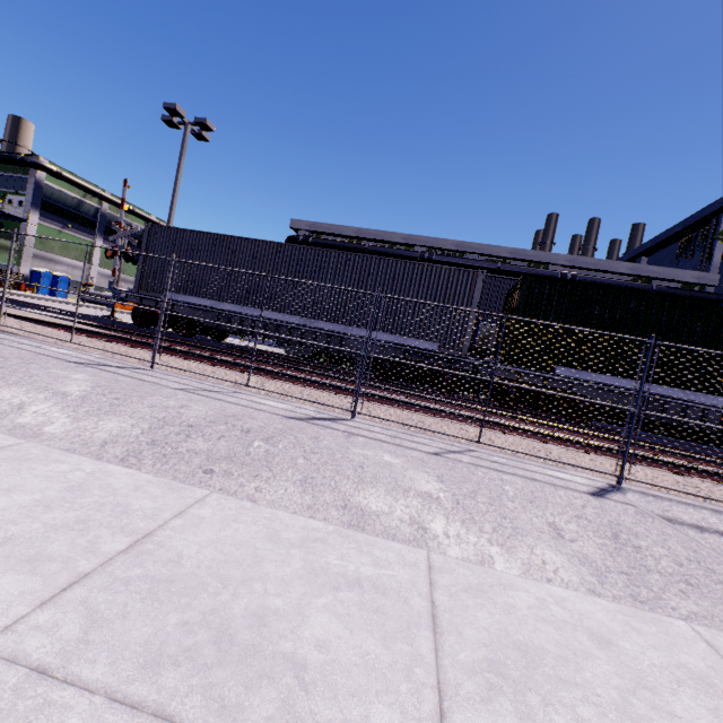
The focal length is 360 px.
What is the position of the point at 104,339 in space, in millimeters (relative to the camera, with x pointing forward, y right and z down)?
(8523, -6060, -519)

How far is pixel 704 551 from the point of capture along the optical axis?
12.6 ft

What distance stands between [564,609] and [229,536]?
171cm

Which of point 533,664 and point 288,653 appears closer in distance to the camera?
point 288,653

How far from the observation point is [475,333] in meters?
20.2

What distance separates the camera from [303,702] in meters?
1.08

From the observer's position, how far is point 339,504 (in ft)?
11.1

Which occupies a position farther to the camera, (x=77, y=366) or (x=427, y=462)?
(x=77, y=366)

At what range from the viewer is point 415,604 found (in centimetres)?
160

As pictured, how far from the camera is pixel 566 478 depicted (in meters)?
5.14

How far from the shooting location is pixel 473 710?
116 cm

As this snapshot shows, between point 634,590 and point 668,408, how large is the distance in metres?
9.04

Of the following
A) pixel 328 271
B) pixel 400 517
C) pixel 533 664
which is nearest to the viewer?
pixel 533 664

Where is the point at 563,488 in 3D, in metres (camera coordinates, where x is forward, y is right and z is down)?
(4.57, 2.55, 1.61)

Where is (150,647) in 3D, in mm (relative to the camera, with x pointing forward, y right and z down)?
(1150, -670, 911)

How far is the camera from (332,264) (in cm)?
1199

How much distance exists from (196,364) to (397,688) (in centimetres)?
773

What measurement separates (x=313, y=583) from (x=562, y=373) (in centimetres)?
1050

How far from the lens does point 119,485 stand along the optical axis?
6.95 ft

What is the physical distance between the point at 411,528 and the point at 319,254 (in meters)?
10.4

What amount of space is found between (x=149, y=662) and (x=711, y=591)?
4598 mm

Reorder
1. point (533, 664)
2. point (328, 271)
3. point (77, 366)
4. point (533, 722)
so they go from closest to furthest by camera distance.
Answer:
1. point (533, 722)
2. point (533, 664)
3. point (77, 366)
4. point (328, 271)
